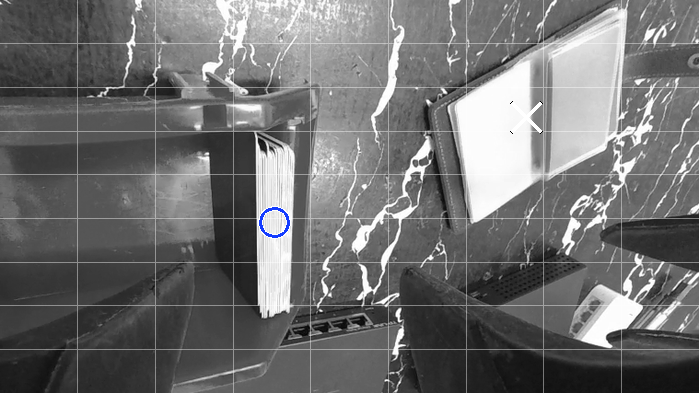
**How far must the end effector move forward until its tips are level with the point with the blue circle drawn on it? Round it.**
Roughly 1 inch ahead of the tips.

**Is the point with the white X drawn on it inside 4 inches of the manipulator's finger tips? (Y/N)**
N

